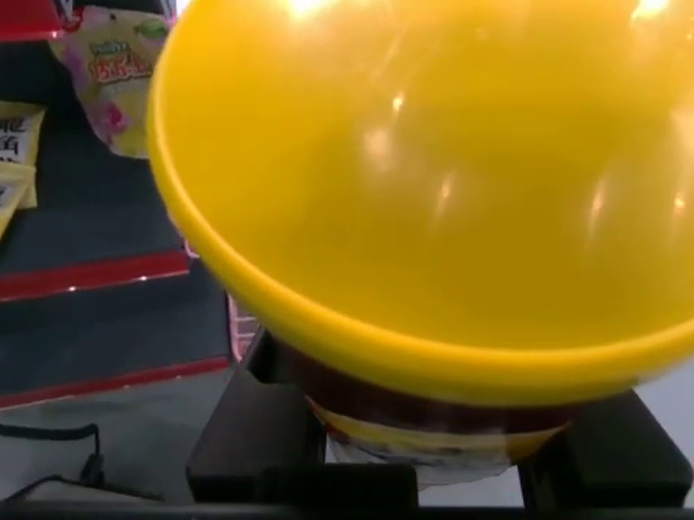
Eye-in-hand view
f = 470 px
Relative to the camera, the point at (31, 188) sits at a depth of 706 mm.
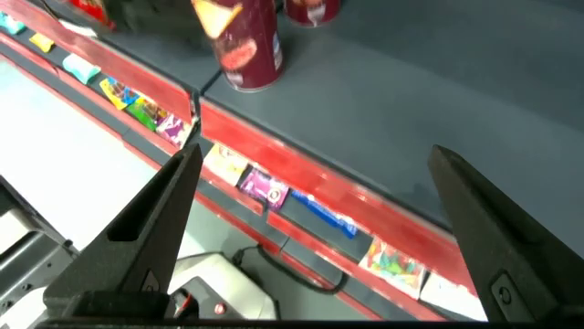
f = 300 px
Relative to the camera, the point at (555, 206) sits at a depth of 235 mm.
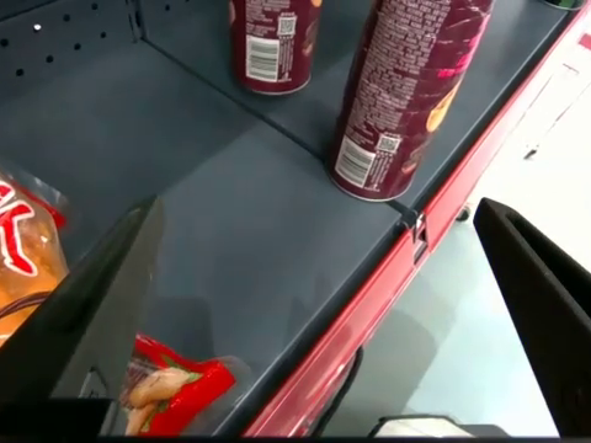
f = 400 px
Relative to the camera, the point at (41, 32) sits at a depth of 310 mm.
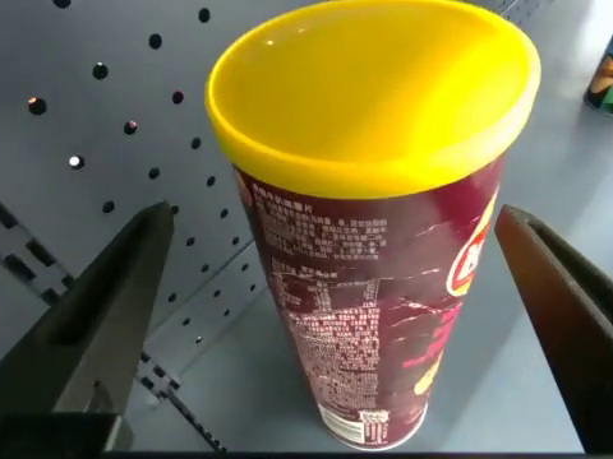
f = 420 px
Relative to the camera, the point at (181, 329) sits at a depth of 257 mm.
